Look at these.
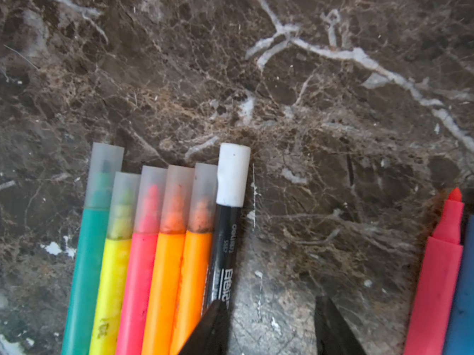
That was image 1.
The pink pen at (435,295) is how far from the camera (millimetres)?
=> ~104 millimetres
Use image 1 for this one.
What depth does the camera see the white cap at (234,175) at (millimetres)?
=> ~129 millimetres
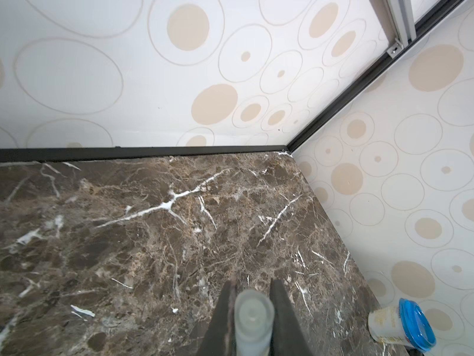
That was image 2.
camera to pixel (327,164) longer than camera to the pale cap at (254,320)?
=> yes
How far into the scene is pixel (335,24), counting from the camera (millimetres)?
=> ~373 millimetres
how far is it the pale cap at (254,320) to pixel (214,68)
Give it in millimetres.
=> ~358 millimetres
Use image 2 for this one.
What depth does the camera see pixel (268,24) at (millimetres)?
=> ~318 millimetres
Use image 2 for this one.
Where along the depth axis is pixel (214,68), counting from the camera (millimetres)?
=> ~345 millimetres
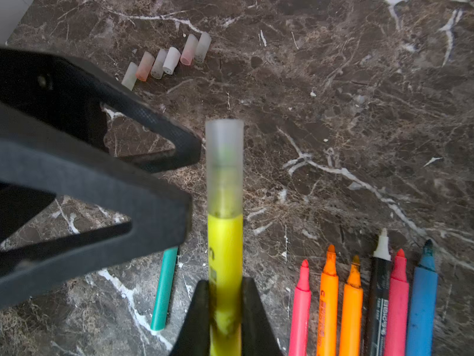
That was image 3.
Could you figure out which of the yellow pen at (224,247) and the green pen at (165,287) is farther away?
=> the green pen
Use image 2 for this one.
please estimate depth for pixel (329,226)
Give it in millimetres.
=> ~617 millimetres
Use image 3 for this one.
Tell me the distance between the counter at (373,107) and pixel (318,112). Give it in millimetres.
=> ~58 millimetres
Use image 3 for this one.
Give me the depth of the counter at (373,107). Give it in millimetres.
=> ~233 millimetres
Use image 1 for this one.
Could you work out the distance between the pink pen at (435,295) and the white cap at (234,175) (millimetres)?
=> ~115 millimetres
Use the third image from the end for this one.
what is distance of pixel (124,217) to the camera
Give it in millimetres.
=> ~147 millimetres
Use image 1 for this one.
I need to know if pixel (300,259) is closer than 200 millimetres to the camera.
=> yes
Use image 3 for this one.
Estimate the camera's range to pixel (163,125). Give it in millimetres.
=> ~102 millimetres
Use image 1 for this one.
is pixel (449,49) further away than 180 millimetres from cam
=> no
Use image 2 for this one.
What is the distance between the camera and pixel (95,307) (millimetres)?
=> ~245 millimetres
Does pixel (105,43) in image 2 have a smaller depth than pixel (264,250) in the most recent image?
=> no
